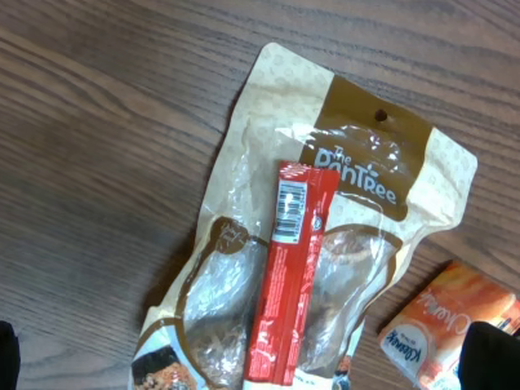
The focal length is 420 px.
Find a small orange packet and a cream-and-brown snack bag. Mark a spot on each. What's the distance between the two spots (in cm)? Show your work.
Small orange packet: at (461, 298), depth ≈ 25.1 cm
Cream-and-brown snack bag: at (310, 119), depth ≈ 23.0 cm
Offset in the image plane ≈ 14.1 cm
Depth offset = 25.1 - 23.0 = 2.1 cm
Distance = √(offset in the image plane² + depth offset²) = √(14.1² + 2.1²) = 14.3 cm
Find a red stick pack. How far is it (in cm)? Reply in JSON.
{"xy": [275, 385], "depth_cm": 23.9}
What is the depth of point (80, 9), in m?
0.219
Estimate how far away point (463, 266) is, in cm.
27.1
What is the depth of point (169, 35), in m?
0.227
